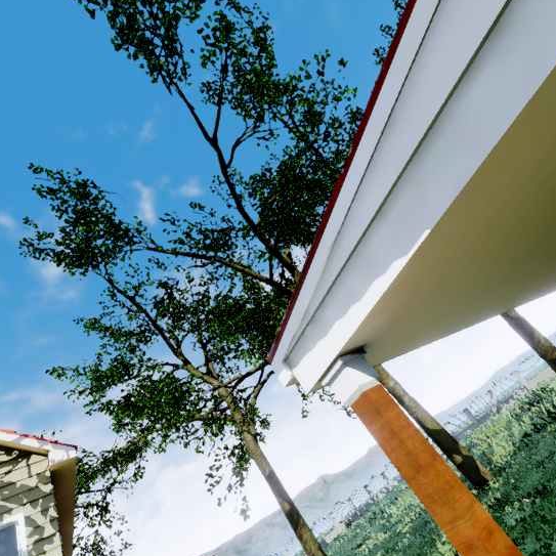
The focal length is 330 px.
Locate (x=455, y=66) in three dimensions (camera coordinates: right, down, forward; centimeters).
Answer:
(55, -66, 105)

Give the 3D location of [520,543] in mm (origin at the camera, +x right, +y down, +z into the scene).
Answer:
(4764, 5214, 6257)

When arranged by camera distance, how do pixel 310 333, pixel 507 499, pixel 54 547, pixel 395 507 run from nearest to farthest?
pixel 310 333 < pixel 54 547 < pixel 507 499 < pixel 395 507

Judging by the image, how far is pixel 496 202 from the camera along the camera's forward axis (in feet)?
4.26

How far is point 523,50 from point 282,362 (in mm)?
1554

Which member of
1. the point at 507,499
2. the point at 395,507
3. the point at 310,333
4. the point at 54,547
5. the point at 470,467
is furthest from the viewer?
the point at 395,507

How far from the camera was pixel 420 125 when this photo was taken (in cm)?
114

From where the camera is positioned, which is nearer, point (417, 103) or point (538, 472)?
point (417, 103)

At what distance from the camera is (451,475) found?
4.28 feet

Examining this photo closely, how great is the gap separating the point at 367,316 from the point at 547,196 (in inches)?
42.8

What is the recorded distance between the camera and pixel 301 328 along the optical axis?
1682 mm

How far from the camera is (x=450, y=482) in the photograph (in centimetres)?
127

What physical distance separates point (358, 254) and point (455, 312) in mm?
1305

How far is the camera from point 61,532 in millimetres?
9492

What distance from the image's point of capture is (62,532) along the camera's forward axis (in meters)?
9.53

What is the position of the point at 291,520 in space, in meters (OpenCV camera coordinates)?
(0.95, 17.27, 22.63)

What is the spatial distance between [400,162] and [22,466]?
30.3ft

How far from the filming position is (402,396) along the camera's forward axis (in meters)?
14.3

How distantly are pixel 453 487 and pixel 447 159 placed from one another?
123 centimetres

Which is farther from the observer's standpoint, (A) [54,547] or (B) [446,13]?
(A) [54,547]

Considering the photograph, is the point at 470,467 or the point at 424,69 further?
the point at 470,467

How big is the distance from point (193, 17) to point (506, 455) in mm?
21812

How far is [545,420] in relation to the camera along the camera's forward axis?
1338 centimetres
